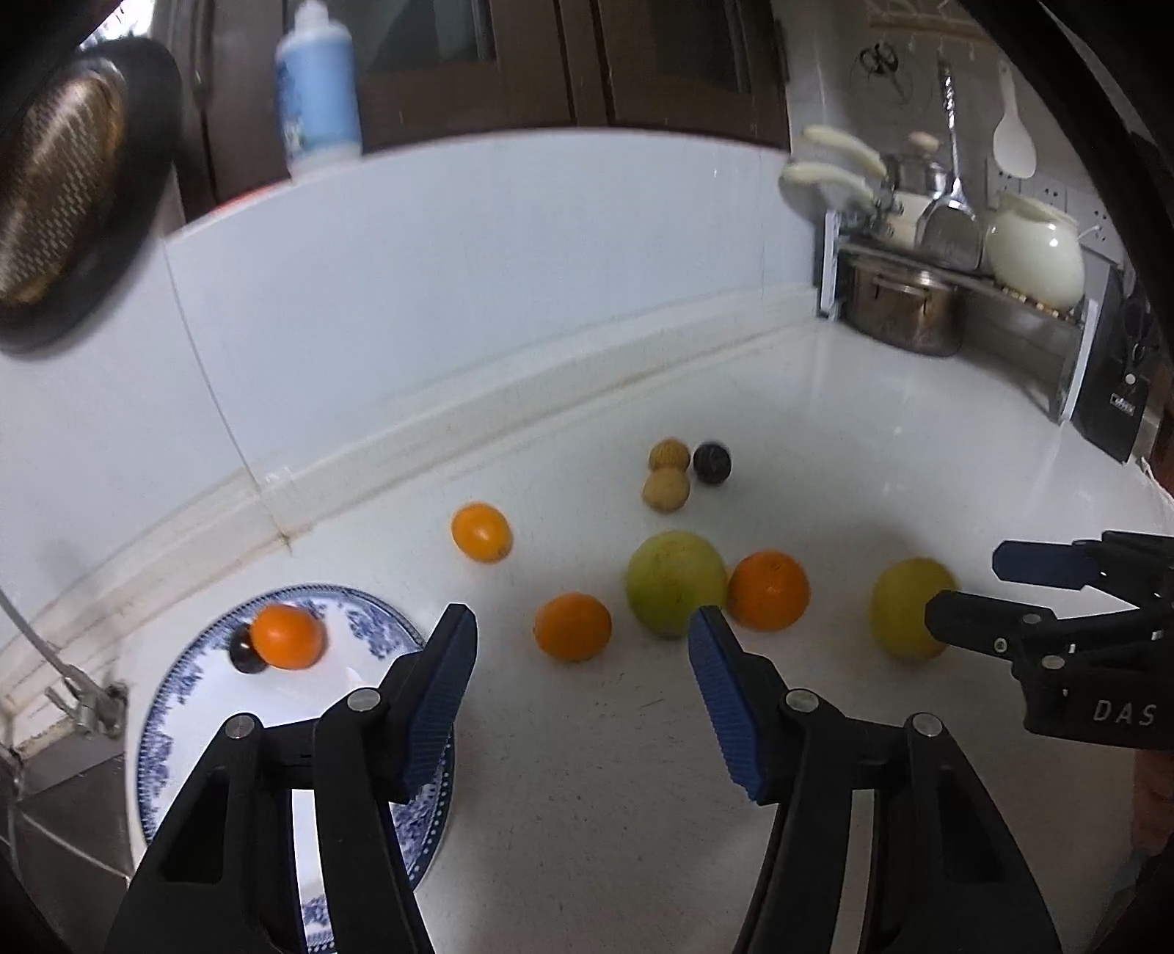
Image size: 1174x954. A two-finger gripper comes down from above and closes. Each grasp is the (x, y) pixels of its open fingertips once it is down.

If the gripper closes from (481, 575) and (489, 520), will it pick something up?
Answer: Yes

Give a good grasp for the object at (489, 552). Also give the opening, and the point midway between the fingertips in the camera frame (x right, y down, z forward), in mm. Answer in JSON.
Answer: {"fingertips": [[430, 555], [543, 532]], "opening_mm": 70, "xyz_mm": [-57, 27, 261]}

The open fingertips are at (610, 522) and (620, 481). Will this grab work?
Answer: No

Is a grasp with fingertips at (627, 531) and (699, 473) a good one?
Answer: No

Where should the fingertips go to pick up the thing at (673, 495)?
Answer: [[608, 500], [723, 501]]

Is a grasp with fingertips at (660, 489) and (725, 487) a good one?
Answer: No

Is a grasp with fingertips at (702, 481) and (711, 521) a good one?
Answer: No

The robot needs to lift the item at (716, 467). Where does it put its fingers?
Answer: [[680, 476], [740, 470]]

